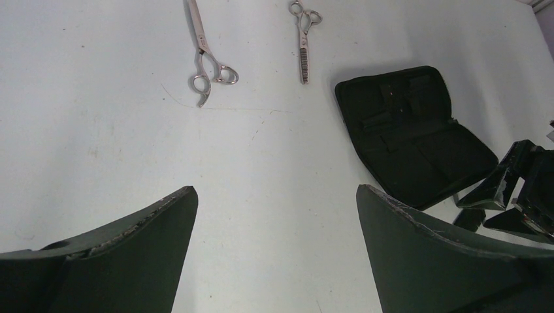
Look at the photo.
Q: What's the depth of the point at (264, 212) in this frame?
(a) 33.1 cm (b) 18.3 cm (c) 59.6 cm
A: a
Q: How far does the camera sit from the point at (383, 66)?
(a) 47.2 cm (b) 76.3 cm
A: a
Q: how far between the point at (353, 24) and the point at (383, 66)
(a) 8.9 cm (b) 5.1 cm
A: a
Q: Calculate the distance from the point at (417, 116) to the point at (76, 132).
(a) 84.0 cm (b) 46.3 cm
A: b
